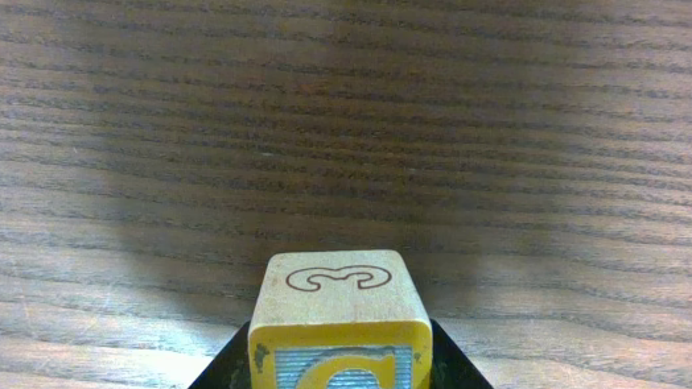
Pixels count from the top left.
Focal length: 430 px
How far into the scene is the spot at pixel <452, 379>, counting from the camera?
About 6.9cm from the camera.

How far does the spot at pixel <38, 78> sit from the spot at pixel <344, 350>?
Around 8.0cm.

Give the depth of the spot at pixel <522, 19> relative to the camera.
The spot at pixel <522, 19> sits about 8.7cm away.

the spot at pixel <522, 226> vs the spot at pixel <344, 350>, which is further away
The spot at pixel <522, 226> is the farther one.

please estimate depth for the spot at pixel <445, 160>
Maybe 9.3cm.

